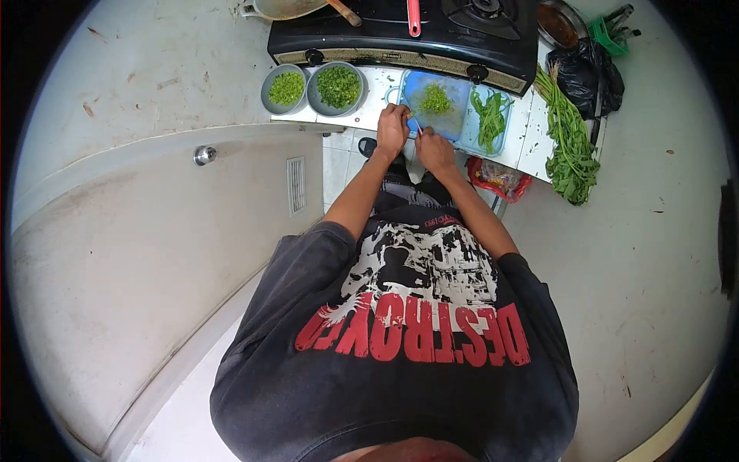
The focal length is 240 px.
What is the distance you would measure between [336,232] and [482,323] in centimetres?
25.0

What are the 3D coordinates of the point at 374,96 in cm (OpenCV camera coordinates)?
(-0.1, -39.7, 57.3)

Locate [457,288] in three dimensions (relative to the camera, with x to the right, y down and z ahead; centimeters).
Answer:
(11.2, 6.7, 30.3)

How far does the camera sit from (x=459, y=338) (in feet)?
0.744

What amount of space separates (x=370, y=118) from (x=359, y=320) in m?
0.555

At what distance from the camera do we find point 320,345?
0.698 ft

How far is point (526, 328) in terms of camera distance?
0.225 meters

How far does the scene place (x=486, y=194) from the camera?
136.0cm

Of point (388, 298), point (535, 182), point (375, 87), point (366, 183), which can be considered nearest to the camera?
point (388, 298)

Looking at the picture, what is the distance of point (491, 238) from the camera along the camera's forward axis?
392 millimetres

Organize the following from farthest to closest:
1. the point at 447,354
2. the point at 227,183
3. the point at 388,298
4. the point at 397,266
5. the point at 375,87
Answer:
the point at 227,183, the point at 375,87, the point at 397,266, the point at 388,298, the point at 447,354

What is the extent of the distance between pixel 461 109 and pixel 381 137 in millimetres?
238

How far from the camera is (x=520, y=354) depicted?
20.8cm

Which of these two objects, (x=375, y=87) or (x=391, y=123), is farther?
(x=375, y=87)

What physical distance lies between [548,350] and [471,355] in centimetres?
10.0

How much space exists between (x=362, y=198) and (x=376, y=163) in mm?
107

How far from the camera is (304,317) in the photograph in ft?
0.837

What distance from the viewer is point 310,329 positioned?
0.248 m

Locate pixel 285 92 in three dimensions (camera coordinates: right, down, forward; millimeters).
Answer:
(-269, -444, 575)

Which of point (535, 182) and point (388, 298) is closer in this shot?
point (388, 298)

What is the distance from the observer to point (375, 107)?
58.5 cm

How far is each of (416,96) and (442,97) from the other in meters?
0.069

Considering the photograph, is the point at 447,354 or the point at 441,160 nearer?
the point at 447,354
